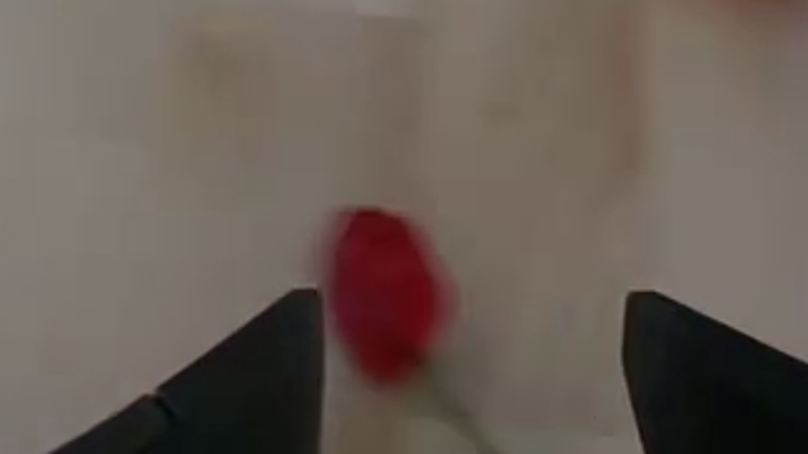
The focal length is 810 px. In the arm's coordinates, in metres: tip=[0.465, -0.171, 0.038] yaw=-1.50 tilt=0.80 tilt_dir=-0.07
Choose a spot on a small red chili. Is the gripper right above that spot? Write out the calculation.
Small red chili: at (385, 293)
Spot straight below the gripper: (432, 387)
Offset right in the image ≈ -0.010 m
Offset up in the image ≈ 0.014 m
Image right, in the arm's axes = (cos(yaw), sin(yaw)) = (cos(-1.50), sin(-1.50)) = (0.071, -0.997)
Image up, in the arm's axes = (-sin(yaw), cos(yaw)) = (0.997, 0.071)
Move = offset right × image right + offset up × image up = -0.010 × (0.071, -0.997) + 0.014 × (0.997, 0.071) = (0.013, 0.011) m
New position = tip + move = (0.465, -0.171) + (0.013, 0.011) = (0.478, -0.160) m
Distance to move = √(0.013² + 0.011²) = 0.017 m
Lined up (within 0.02 m)? 0.017 < 0.02, so yes
